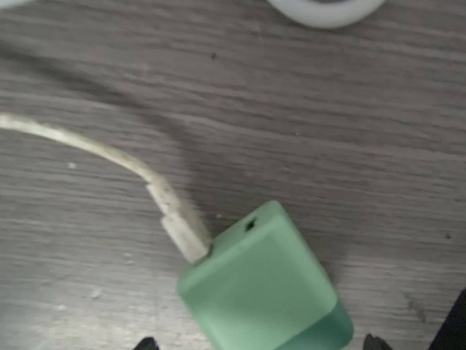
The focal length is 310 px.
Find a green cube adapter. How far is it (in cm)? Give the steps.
Location: (259, 295)
Edges: (209, 338), (320, 264)
Size in the image = √((320 - 209)² + (338 - 264)²) = 133 px
True size ≈ 4.0 cm
Distance = focal length · true size / size in the image = 310 · 4.0 / 133 = 9.3 cm
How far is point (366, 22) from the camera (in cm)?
10.2
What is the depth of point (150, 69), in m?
0.102
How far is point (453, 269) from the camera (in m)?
0.120
